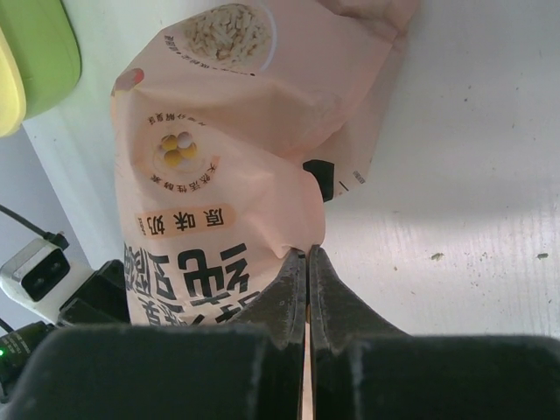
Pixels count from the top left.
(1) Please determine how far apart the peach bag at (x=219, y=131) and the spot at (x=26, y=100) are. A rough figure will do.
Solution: From the peach bag at (x=219, y=131) to the spot at (x=26, y=100) it is 385 mm.
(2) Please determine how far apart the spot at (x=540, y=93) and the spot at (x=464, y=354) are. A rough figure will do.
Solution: From the spot at (x=540, y=93) to the spot at (x=464, y=354) it is 178 mm.
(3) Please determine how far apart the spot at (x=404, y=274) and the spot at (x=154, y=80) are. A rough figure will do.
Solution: From the spot at (x=404, y=274) to the spot at (x=154, y=80) it is 199 mm.
